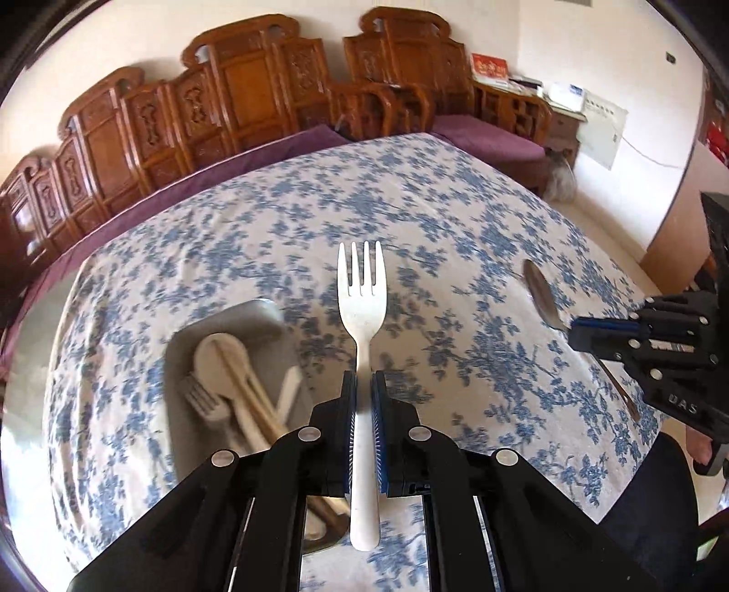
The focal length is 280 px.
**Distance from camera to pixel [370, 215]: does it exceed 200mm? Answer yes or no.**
Yes.

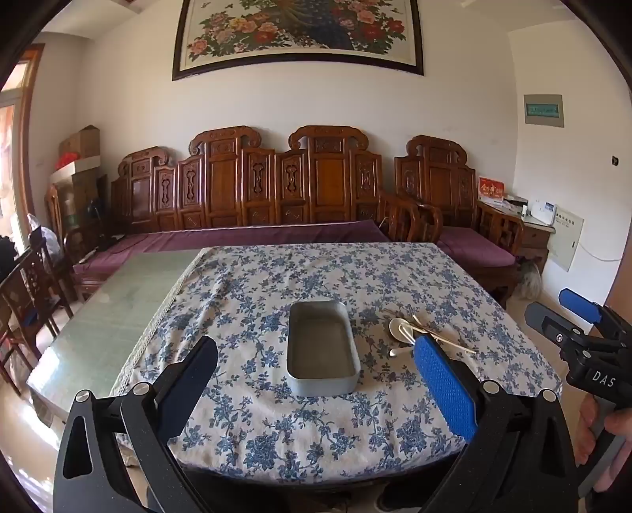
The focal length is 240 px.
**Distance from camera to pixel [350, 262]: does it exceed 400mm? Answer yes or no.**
Yes.

